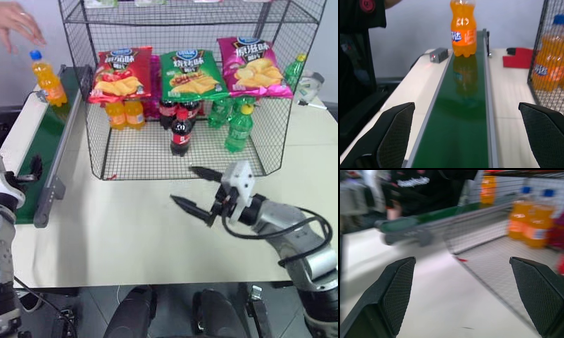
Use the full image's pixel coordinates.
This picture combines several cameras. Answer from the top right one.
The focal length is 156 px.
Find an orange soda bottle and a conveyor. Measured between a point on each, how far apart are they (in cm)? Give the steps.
Orange soda bottle: at (463, 27), depth ~ 37.0 cm
Conveyor: at (461, 136), depth ~ 18.1 cm
Gap across the image ~ 21.2 cm
Depth gap = 37.0 - 18.1 = 18.9 cm
Straight-line distance = sqrt(gap across the image**2 + depth gap**2) = sqrt(21.2**2 + 18.9**2) = 28.4 cm
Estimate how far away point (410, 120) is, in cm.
9.4
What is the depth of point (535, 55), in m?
0.35
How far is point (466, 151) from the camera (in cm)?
16.5
